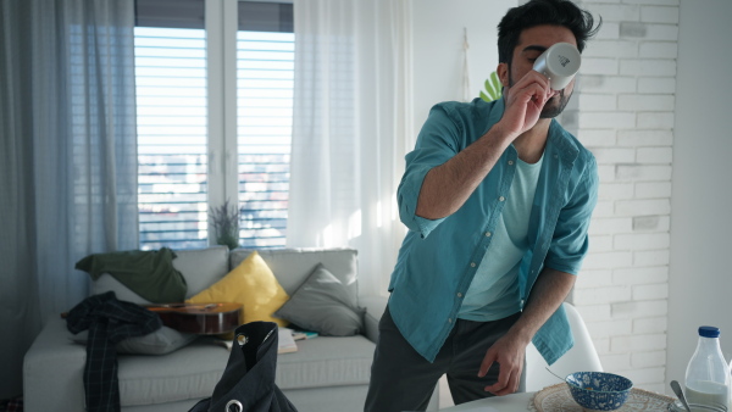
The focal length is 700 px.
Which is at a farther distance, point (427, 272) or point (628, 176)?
point (628, 176)

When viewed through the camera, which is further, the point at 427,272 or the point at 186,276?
the point at 186,276

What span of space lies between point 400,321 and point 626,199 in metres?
1.58

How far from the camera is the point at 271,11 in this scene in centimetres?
429

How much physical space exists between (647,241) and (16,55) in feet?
11.0

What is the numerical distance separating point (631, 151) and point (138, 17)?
281 cm

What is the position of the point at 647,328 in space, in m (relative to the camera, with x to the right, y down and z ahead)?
(1.19, 0.52, 2.95)

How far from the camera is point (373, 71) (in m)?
4.36

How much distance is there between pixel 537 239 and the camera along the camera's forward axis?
164cm

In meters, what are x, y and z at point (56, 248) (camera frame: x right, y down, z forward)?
(-1.72, 0.23, 3.88)

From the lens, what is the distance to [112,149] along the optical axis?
12.8 feet

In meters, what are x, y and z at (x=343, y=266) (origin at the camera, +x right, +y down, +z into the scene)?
(-0.13, 0.33, 3.87)

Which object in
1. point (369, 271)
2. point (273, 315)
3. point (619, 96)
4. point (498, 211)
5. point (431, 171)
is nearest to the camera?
point (431, 171)

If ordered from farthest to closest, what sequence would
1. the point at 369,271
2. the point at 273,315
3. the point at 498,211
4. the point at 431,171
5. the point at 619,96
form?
the point at 369,271
the point at 273,315
the point at 619,96
the point at 498,211
the point at 431,171

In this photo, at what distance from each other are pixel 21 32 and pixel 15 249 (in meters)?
1.19

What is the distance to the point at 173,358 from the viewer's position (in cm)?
312

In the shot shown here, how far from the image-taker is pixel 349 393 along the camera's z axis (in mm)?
3188

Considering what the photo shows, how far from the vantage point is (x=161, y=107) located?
409cm

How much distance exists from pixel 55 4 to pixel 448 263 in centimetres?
317

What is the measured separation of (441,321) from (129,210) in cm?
281

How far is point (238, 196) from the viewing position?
4.26 meters

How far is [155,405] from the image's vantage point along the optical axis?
3.00m

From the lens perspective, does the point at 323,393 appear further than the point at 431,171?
Yes
